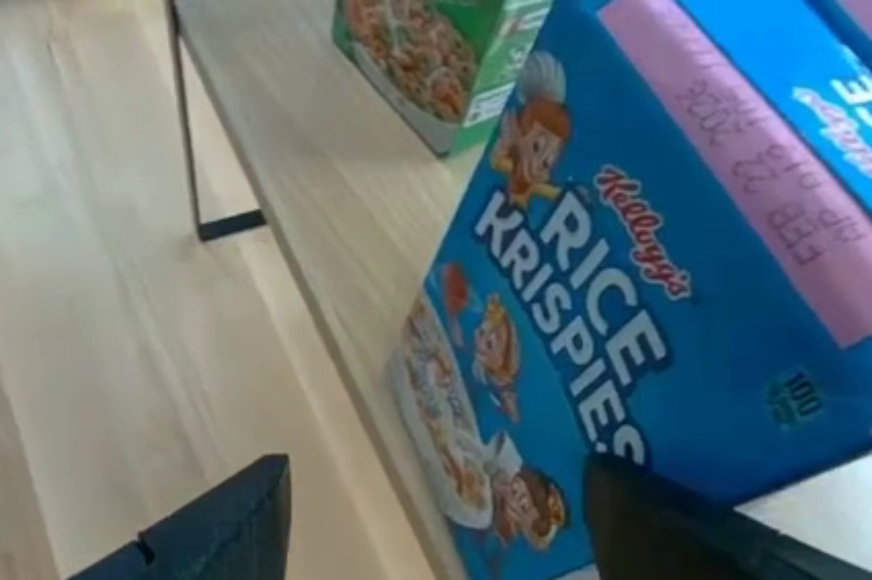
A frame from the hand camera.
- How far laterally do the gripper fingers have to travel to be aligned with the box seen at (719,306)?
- 30 millimeters right
